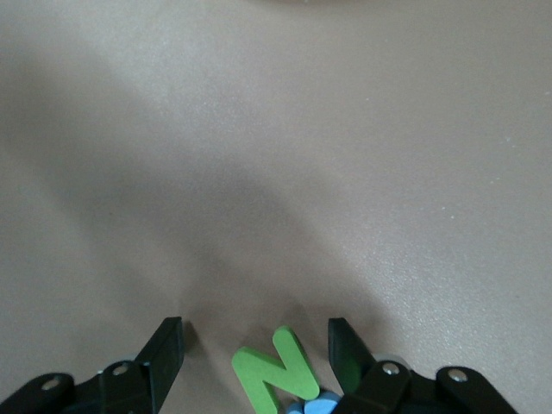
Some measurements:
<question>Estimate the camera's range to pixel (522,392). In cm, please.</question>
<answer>approximately 14.0cm</answer>
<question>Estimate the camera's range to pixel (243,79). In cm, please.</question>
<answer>approximately 16.3cm</answer>
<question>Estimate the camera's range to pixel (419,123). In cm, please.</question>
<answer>approximately 15.4cm</answer>
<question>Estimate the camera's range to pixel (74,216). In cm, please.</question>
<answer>approximately 16.4cm</answer>
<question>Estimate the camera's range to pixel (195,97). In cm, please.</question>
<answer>approximately 16.5cm</answer>
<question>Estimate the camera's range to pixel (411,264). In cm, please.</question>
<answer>approximately 14.9cm</answer>
